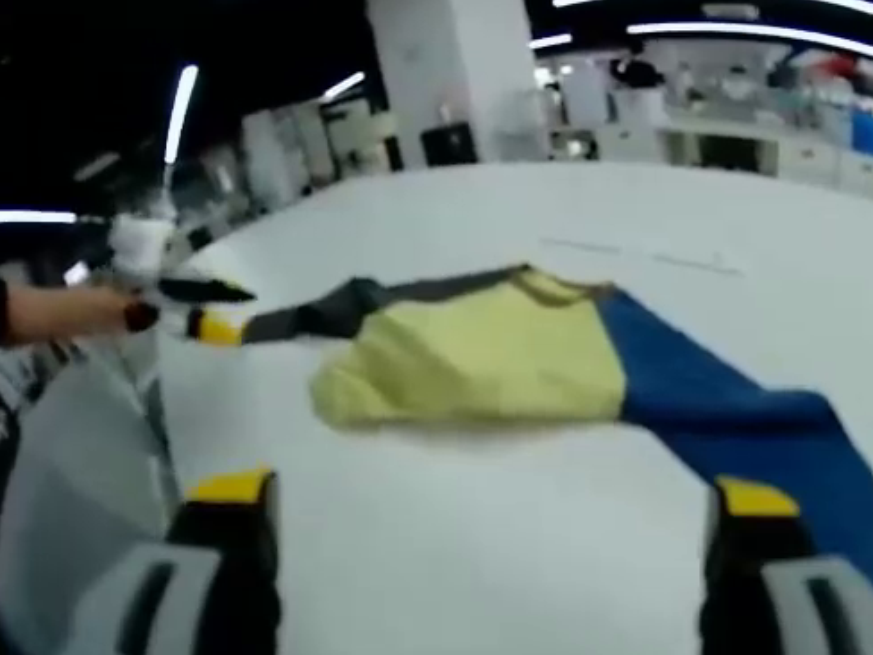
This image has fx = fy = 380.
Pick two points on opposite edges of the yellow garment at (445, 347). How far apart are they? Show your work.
Physical size ~ 22.7 cm
Edges: (348, 349), (611, 344)
Size in pixels = sqrt((611 - 348)**2 + (349 - 344)**2) = 263 px
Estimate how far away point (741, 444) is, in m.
0.199
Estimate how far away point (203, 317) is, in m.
0.319
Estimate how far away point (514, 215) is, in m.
0.706
